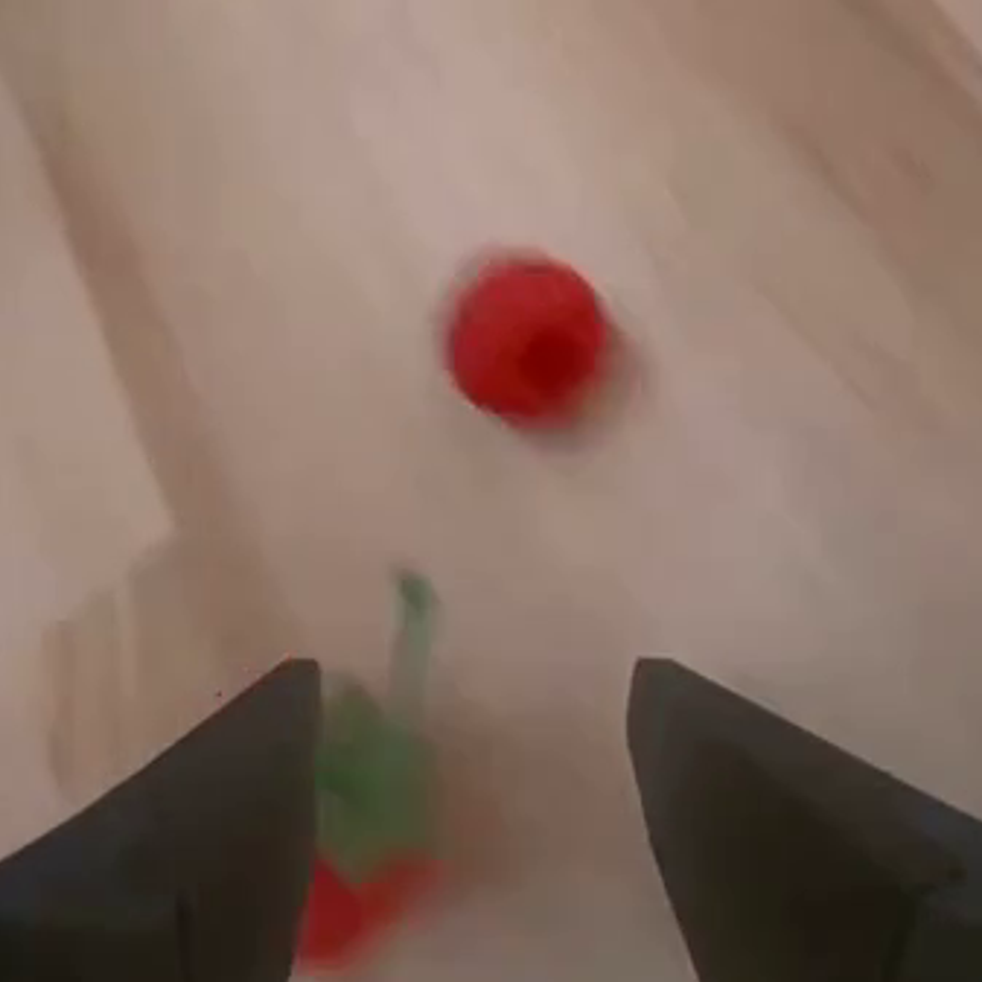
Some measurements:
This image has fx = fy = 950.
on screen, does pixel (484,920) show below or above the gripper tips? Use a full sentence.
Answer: Pixel (484,920) appears below the gripper tips in the frame.
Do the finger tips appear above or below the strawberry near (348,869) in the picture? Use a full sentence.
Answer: In the picture, the finger tips are above the strawberry near (348,869).
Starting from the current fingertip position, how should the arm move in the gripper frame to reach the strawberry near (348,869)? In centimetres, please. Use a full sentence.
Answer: The displacement from the fingertips to the strawberry near (348,869) in the end-effector frame is 1.9 centimeters to the left, 4.8 centimeters down and 2.6 centimeters forward.
